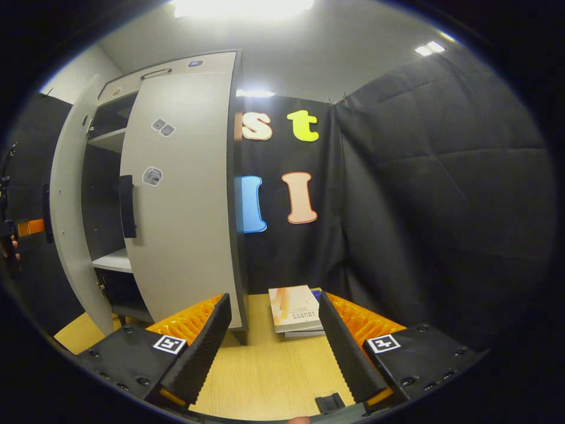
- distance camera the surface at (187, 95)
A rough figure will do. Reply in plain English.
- The depth of the surface at (187, 95) is 0.34 m.
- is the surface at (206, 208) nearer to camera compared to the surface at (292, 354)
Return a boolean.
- True
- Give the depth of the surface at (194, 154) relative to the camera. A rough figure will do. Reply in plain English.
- Relative to the camera, the surface at (194, 154) sits at a depth of 0.36 m.
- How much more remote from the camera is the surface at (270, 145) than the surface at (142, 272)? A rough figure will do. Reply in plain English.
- From the camera, the surface at (270, 145) is more distant than the surface at (142, 272) by 0.66 m.
